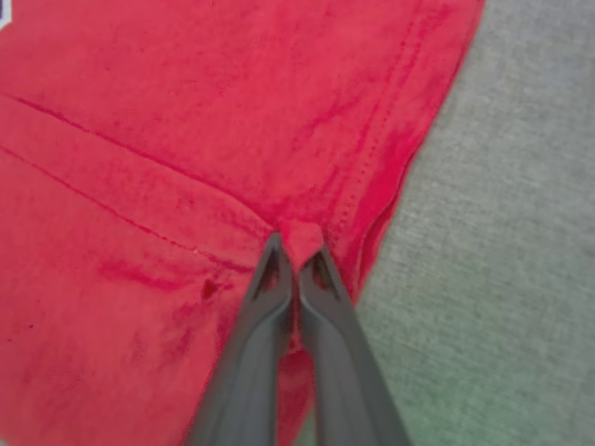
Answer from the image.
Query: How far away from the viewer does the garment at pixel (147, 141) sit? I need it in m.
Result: The depth is 0.112 metres.
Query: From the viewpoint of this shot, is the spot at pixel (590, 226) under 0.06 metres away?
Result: No.
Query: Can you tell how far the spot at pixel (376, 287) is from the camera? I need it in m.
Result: The spot at pixel (376, 287) sits about 0.099 metres away.
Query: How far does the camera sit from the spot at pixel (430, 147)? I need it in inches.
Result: 4.3 inches from the camera.
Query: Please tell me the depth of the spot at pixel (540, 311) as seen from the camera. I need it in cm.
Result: Estimated at 9.6 centimetres.
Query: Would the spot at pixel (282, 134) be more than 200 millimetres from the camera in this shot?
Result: No.
